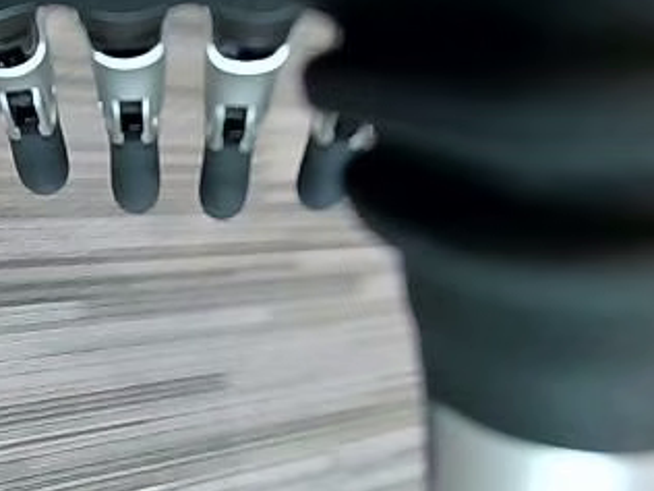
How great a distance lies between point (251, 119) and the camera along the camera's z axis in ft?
0.48

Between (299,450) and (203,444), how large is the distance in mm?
119

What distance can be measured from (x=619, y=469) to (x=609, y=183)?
0.03 metres

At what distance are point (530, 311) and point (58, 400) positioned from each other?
541 mm

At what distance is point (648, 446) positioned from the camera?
0.07 metres

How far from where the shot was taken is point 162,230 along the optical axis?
0.61 metres

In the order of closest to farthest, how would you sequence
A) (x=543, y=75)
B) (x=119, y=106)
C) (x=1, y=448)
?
(x=543, y=75)
(x=119, y=106)
(x=1, y=448)

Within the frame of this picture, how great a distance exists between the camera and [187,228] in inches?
24.51

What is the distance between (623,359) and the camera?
0.261 ft

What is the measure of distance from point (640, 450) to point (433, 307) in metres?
0.03

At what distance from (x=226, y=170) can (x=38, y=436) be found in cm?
46.4

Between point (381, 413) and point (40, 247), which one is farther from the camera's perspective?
point (381, 413)

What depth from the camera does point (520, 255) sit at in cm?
7.0

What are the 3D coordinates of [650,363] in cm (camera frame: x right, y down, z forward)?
(3.7, 1.4, 8.0)

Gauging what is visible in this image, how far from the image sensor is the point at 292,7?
73mm

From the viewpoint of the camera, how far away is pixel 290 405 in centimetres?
68.7

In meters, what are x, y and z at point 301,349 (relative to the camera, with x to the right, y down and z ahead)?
(-0.028, 0.113, 0.700)

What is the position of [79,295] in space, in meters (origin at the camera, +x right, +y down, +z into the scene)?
(-0.221, 0.043, 0.551)

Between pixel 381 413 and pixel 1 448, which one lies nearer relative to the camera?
pixel 1 448

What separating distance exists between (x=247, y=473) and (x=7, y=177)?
37.5 cm

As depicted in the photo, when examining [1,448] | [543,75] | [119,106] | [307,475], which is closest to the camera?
[543,75]

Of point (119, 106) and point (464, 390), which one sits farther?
point (119, 106)

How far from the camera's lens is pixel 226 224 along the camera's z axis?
653 mm
